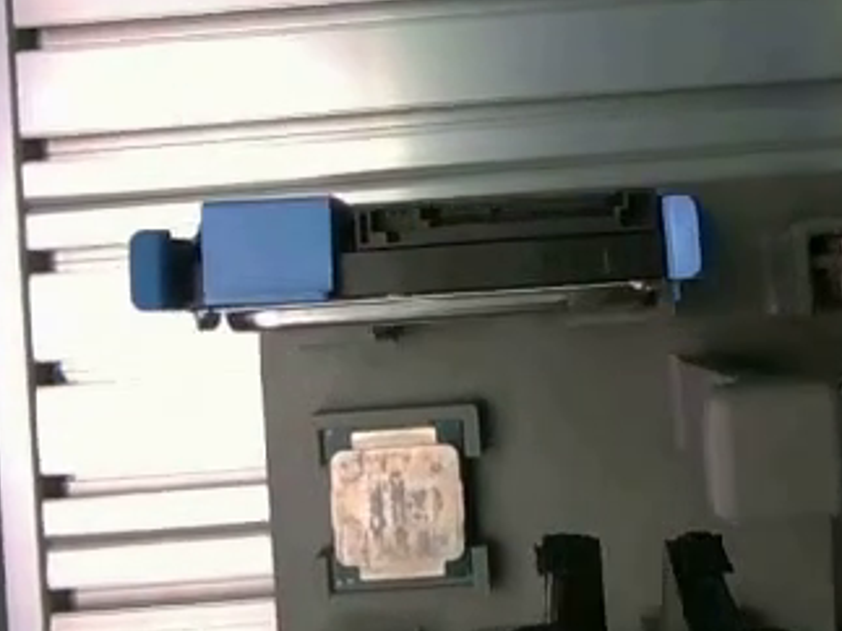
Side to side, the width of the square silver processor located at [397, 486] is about 0.04 m.
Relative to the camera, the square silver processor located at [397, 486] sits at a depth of 0.34 m.
